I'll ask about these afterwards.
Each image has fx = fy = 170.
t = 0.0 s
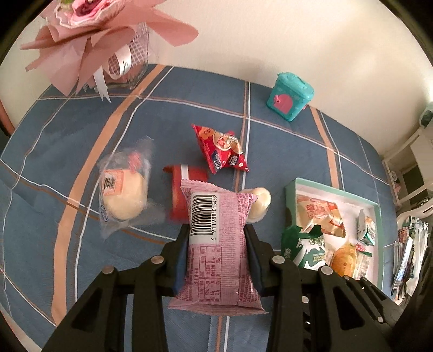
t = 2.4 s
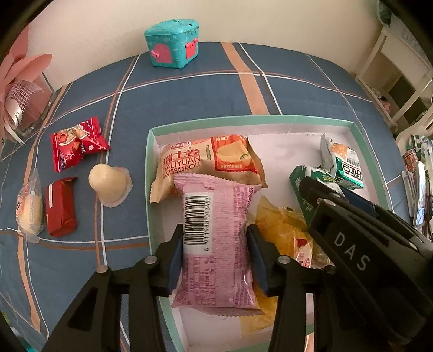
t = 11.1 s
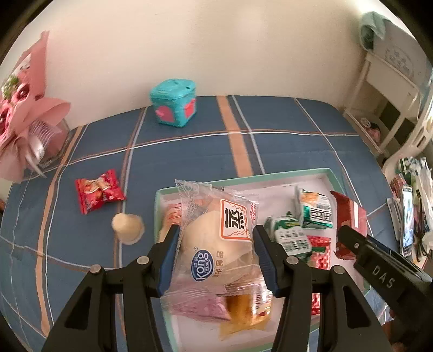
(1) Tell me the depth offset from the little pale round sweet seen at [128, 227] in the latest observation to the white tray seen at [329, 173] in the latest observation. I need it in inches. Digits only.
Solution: 2.0
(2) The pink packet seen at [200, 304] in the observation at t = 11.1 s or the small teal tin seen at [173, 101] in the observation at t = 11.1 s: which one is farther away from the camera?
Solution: small teal tin
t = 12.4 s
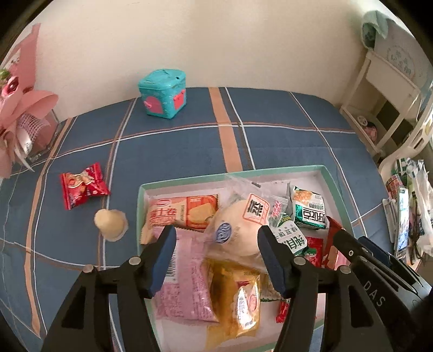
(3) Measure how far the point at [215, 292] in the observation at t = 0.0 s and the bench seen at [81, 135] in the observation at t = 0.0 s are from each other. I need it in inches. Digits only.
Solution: 11.9
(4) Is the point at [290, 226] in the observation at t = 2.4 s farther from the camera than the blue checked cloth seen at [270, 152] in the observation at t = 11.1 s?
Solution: no
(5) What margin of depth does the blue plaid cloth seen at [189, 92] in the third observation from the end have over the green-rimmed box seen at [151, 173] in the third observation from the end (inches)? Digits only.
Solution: 2.5
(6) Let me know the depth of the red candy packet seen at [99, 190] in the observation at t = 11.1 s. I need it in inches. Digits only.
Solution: 8.4
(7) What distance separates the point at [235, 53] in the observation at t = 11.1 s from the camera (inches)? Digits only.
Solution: 12.0
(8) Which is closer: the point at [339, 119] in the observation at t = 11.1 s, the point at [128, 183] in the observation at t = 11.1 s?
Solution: point at [128, 183] in the observation at t = 11.1 s
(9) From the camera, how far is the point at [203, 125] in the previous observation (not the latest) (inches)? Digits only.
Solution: 13.0
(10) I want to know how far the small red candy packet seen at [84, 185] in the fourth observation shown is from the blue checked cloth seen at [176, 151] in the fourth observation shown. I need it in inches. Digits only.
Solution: 6.3
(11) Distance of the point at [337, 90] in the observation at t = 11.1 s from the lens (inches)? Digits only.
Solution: 15.3
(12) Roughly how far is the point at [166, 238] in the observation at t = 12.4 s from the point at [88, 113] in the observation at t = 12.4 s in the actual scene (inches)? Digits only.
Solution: 18.2
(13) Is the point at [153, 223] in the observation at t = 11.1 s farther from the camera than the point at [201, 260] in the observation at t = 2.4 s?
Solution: yes
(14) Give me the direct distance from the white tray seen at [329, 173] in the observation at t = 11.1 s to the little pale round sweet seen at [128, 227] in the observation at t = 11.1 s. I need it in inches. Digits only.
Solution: 13.0
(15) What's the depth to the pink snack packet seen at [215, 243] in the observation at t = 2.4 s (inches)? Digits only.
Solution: 3.7
